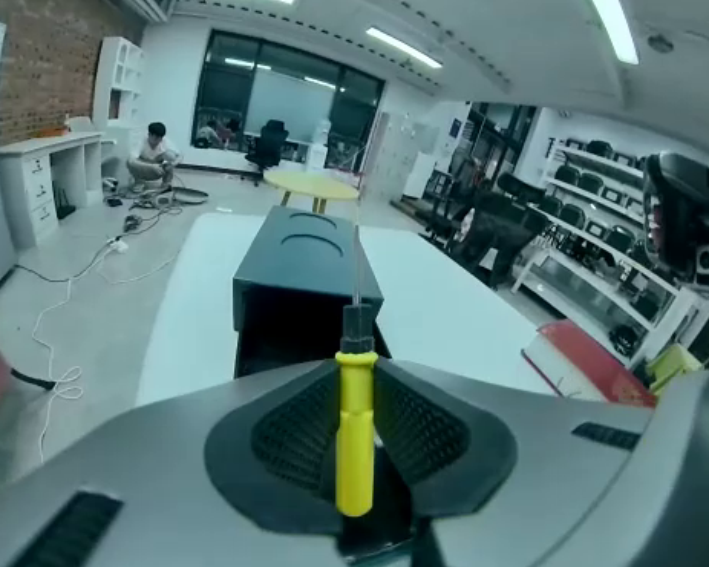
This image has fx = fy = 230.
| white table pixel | x=449, y=296 |
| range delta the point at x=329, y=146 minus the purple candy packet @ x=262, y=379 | not visible |
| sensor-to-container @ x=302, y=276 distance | 0.8 feet |
